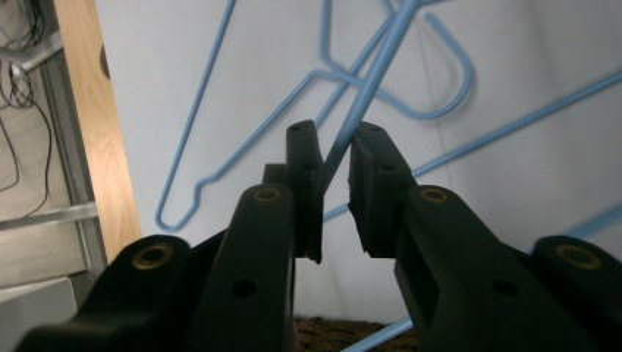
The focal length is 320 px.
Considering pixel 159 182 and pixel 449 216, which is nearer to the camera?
pixel 449 216

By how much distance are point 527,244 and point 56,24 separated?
1840 millimetres

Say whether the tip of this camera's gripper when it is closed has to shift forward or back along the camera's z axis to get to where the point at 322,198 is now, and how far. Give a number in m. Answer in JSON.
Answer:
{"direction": "back", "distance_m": 0.019}

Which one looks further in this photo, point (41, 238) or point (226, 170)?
point (41, 238)

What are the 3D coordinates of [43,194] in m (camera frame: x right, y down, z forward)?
(-1.307, 0.089, 1.541)

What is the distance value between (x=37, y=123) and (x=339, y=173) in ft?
6.146

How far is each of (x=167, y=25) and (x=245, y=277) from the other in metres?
0.304

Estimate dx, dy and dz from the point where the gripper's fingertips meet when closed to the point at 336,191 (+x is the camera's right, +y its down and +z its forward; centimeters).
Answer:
(1.4, 1.6, 12.8)

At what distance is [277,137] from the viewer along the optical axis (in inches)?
9.92

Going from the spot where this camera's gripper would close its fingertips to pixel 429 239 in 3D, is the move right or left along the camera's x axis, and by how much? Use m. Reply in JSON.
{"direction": "right", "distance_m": 0.021}

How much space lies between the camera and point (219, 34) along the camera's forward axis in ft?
0.867

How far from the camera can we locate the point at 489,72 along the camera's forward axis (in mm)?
190

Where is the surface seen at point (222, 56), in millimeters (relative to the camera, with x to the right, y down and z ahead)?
(-75, -101, 267)

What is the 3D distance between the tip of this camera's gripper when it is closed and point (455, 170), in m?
0.128

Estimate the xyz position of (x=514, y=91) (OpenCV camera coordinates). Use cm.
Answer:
(11.9, -4.9, 18.5)

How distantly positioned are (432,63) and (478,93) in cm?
3.4

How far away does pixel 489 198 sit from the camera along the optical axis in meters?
0.195

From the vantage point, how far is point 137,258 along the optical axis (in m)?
0.061

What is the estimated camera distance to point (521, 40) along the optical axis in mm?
181

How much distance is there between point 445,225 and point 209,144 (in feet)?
0.805

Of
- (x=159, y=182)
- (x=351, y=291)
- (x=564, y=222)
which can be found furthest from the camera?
(x=159, y=182)

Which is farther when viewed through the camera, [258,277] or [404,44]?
[404,44]

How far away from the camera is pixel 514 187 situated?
189 mm

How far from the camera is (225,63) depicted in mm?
266

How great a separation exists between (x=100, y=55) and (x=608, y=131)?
0.460 m

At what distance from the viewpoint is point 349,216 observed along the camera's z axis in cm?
23.3

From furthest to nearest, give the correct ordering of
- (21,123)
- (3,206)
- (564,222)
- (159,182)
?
(3,206) > (21,123) > (159,182) > (564,222)
